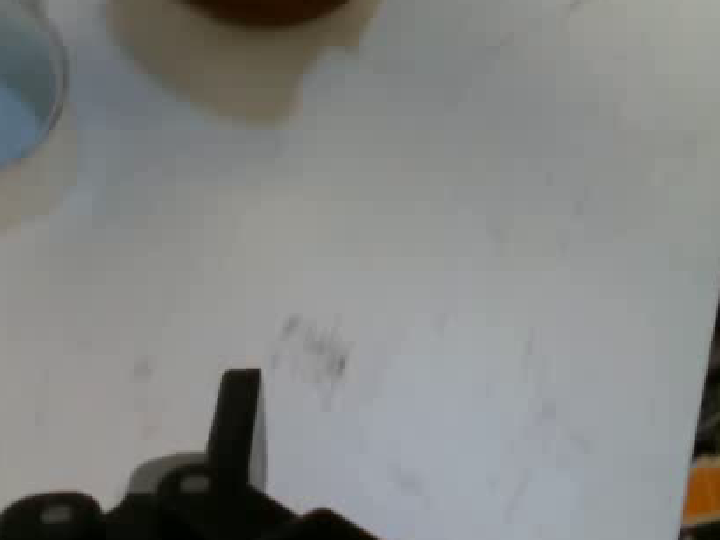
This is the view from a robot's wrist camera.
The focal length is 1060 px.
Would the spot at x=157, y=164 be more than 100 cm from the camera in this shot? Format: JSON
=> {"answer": false}
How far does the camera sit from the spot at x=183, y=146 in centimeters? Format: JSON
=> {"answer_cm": 52.9}
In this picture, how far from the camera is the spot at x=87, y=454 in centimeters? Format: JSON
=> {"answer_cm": 48.9}
